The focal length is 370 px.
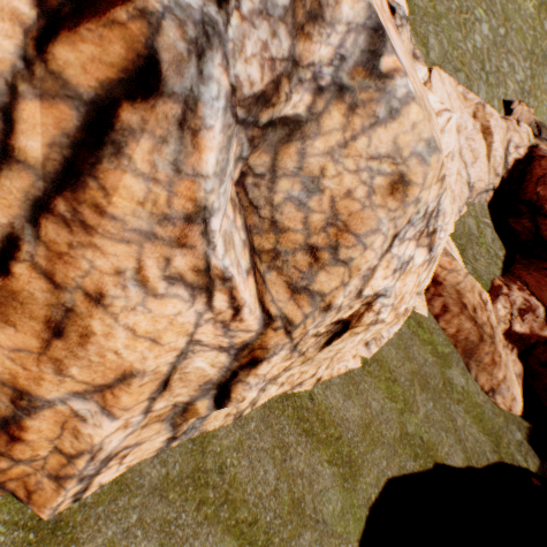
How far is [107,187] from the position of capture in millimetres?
4080

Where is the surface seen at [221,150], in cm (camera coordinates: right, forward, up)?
(-64, 441, 153)

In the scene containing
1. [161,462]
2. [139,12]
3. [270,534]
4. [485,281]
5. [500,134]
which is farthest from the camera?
[500,134]

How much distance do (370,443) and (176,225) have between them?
9173mm

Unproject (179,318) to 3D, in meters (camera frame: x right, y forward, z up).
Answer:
(-1.33, 5.22, -0.61)

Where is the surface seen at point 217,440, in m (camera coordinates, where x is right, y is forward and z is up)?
(-1.30, 8.70, -3.76)

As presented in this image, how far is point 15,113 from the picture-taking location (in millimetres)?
3824

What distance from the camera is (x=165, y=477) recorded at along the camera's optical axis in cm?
787

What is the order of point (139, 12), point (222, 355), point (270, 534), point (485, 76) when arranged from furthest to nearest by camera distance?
point (485, 76), point (270, 534), point (222, 355), point (139, 12)

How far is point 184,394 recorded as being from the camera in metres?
6.73

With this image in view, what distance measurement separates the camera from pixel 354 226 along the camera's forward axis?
5.98 metres

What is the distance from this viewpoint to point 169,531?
24.8 ft

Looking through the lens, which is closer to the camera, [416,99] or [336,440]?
[416,99]

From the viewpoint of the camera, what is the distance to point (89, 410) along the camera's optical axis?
5.87 metres

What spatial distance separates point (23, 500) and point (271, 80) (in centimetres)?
801

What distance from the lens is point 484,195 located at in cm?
2095

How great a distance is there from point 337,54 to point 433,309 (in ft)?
39.1

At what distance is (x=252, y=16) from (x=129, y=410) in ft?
19.4

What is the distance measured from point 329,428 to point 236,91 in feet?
29.3

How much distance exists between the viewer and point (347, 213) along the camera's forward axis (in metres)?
5.90

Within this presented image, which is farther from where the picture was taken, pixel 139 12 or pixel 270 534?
pixel 270 534

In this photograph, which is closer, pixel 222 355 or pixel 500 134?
pixel 222 355

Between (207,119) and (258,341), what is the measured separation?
3.55 metres
